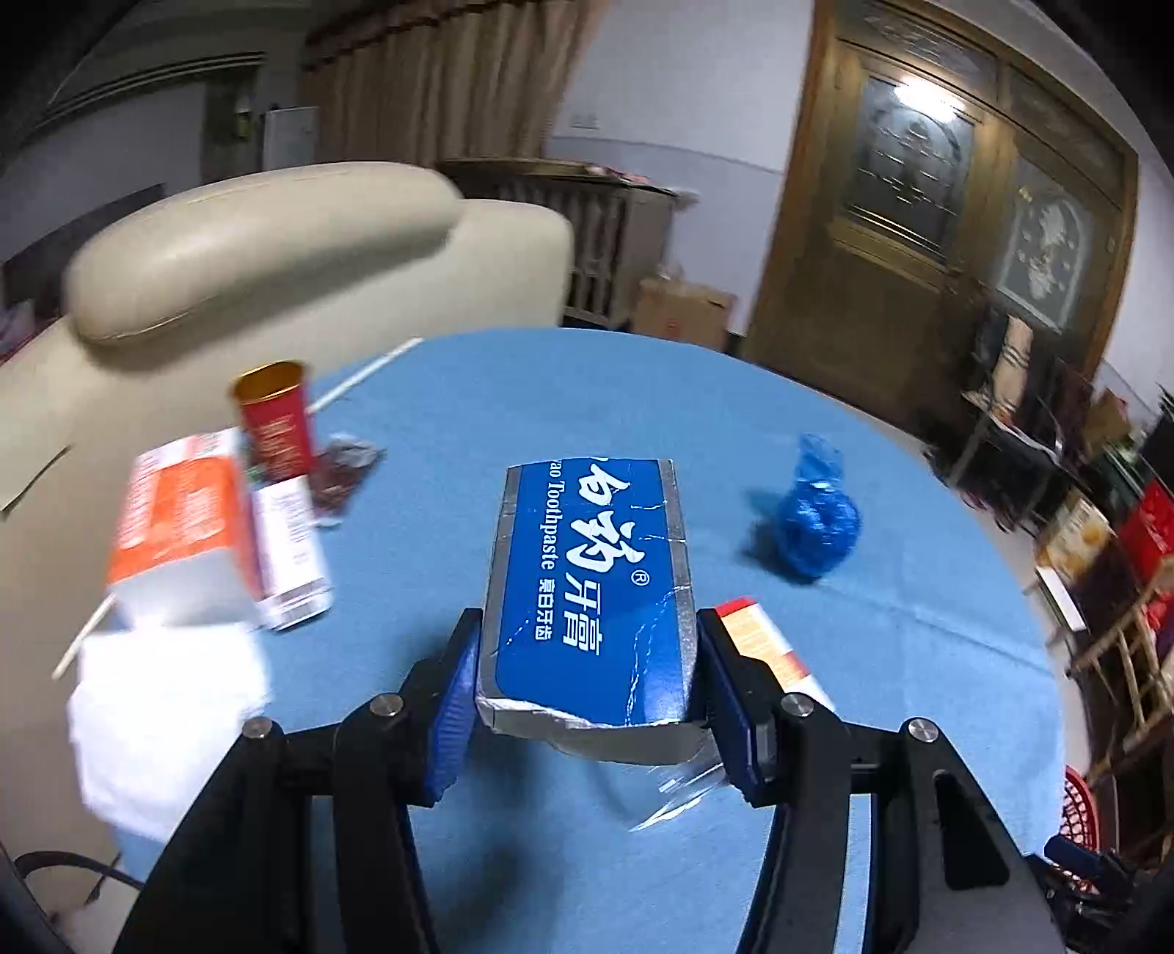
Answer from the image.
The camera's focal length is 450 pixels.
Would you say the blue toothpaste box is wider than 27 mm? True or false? True.
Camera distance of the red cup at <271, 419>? 266 mm.
